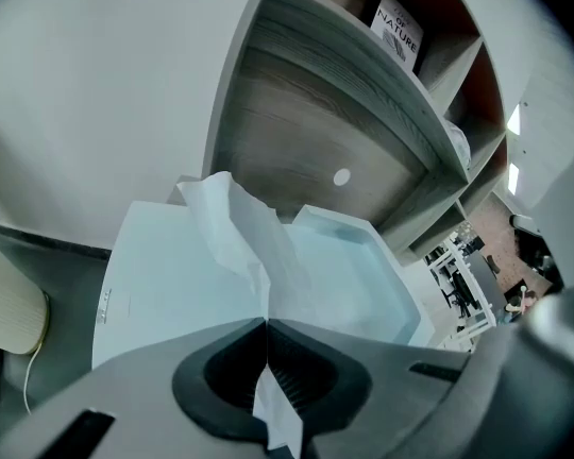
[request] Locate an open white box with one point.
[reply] 352,287
